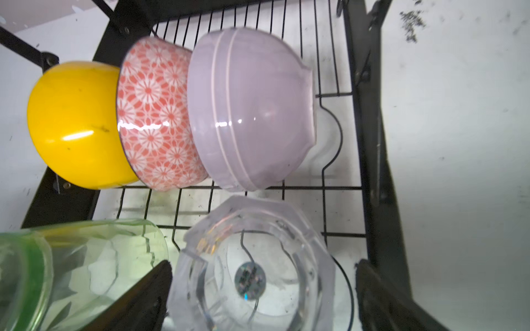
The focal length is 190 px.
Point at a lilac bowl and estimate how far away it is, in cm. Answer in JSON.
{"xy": [251, 111], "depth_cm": 9.9}
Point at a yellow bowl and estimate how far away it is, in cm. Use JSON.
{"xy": [72, 124], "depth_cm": 13.2}
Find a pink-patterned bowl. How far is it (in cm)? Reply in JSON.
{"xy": [151, 101], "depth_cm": 11.1}
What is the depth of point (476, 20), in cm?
20.7
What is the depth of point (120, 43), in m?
0.235
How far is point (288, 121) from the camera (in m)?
0.108
